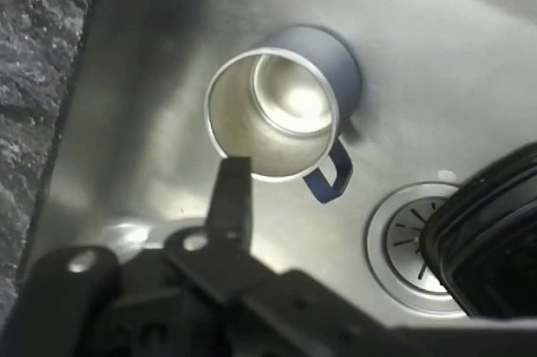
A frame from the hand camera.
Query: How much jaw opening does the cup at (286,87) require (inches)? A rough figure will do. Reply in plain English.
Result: Around 4 inches across.
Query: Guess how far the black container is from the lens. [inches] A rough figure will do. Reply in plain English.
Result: 17 inches, roughly.
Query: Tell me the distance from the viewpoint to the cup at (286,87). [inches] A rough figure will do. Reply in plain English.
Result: 20 inches from the camera.
